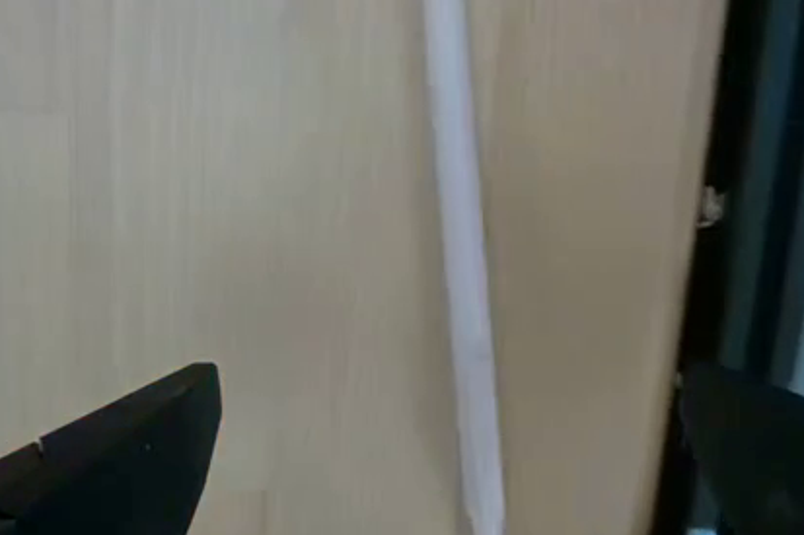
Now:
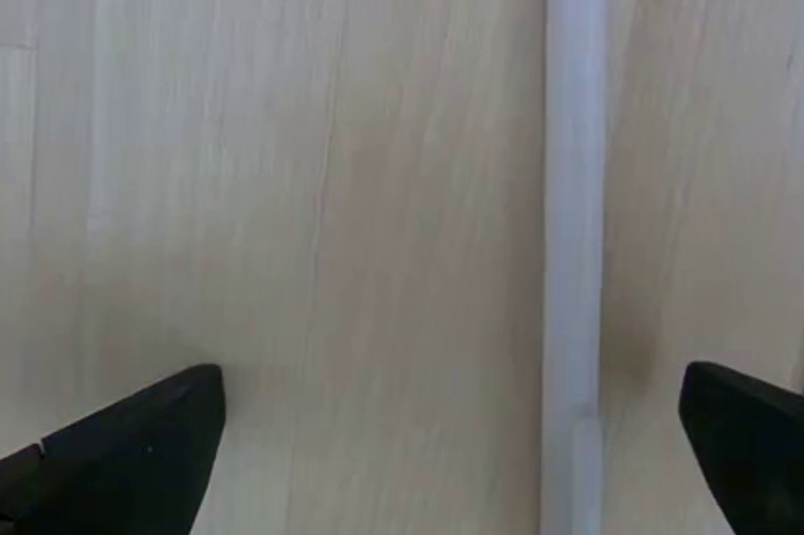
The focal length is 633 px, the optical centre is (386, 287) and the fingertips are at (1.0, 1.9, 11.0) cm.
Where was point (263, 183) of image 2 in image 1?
[236, 214]
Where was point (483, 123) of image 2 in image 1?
[390, 155]
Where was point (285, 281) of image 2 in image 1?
[254, 284]
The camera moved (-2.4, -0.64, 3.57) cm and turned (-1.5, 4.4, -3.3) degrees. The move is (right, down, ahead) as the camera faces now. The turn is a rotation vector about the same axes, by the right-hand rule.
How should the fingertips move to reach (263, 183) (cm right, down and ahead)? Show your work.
In image 1: (236, 214)
Lens distortion: small
With the camera's turn undone = (236, 214) rotated by (1.5, -4.4, 3.3) degrees = (188, 185)
Shift in x = 188 − 263 = -75 px
Pixels from centre = 188 − 386 = -198 px
Depth = (focal length × move right − pixels from centre × move ahead) ÷ shift = (633 × (-2.4) − (-198) × 3.57) ÷ (-75) = (-1519.2 − (-706.86)) ÷ (-75) = -812.34 ÷ (-75) = 10.8 cm
Right of the camera = (x − centre x) × depth ÷ focal length = (263 − 386) × 10.8 ÷ 633 = -2.1 cm
Down from the camera = (y − centre y) × depth ÷ focal length = (183 − 287) × 10.8 ÷ 633 = -1.8 cm
From the fingertips = (right, down, depth) − fingertips = (-2.1, -1.8, 10.8) − (1.0, 1.9, 11.0) = (-3.1, -3.7, -0.2) cm
Between the fingers? no
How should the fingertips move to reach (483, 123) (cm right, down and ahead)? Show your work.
In image 1: (390, 155)
Lens distortion: small
With the camera's turn undone = (390, 155) rotated by (1.5, -4.4, 3.3) degrees = (349, 136)
Shift in x = 349 − 483 = -134 px
Pixels from centre = 349 − 386 = -37 px
Depth = (focal length × move right − pixels from centre × move ahead) ÷ shift = (633 × (-2.4) − (-37) × 3.57) ÷ (-134) = (-1519.2 − (-132.09)) ÷ (-134) = -1387.11 ÷ (-134) = 10.4 cm
Right of the camera = (x − centre x) × depth ÷ focal length = (483 − 386) × 10.4 ÷ 633 = 1.6 cm
Down from the camera = (y − centre y) × depth ÷ focal length = (123 − 287) × 10.4 ÷ 633 = -2.7 cm
From the fingertips = (right, down, depth) − fingertips = (1.6, -2.7, 10.4) − (1.0, 1.9, 11.0) = (0.6, -4.6, -0.6) cm
Between the fingers? no
